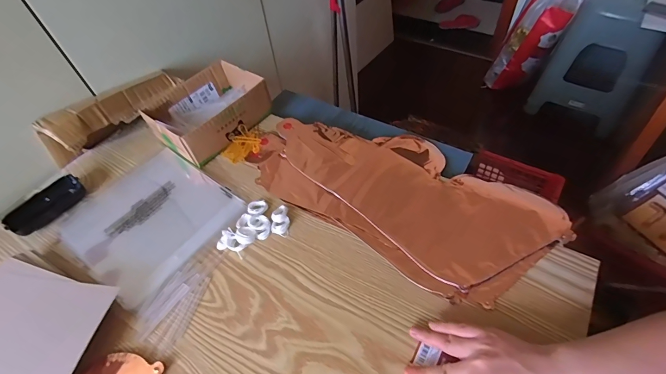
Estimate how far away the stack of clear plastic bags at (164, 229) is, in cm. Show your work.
Edge pixels: (92, 277), (205, 174)
True span ≈ 23.2 cm
Span in the image = √((205 - 92)² + (277 - 174)²) = 153 px
Focal length ≈ 350 px
Depth = focal length · true span / span in the image = 350 · 23.2 / 153 = 53.1 cm
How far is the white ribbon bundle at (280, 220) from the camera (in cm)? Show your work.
Edge pixels: (281, 204), (281, 236)
True span ≈ 4.4 cm
Span in the image = 236 - 204 = 32 px
Depth = focal length · true span / span in the image = 350 · 4.4 / 32 = 48.1 cm
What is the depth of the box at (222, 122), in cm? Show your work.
Edge pixels: (166, 146), (258, 75)
True span ≈ 20.5 cm
Span in the image = √((258 - 166)² + (146 - 75)²) = 116 px
Depth = focal length · true span / span in the image = 350 · 20.5 / 116 = 61.9 cm
